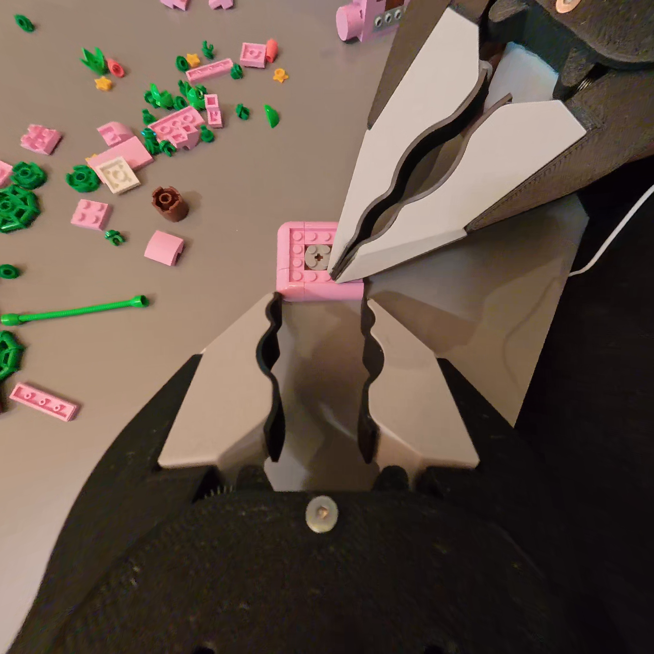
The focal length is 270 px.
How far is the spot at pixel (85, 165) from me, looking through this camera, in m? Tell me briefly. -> The estimated depth of the spot at pixel (85, 165) from the camera is 0.163 meters.
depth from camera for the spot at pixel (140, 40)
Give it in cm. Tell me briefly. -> From the viewpoint of this photo, the spot at pixel (140, 40) is 19.2 centimeters away.
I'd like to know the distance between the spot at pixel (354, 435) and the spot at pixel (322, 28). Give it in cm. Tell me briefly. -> Straight-line distance, the spot at pixel (354, 435) to the spot at pixel (322, 28): 28.1 centimeters.
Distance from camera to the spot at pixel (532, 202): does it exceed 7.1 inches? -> no
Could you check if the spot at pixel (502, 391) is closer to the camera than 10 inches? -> yes
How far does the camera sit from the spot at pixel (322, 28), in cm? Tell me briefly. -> In camera coordinates, the spot at pixel (322, 28) has a depth of 20.1 centimeters.
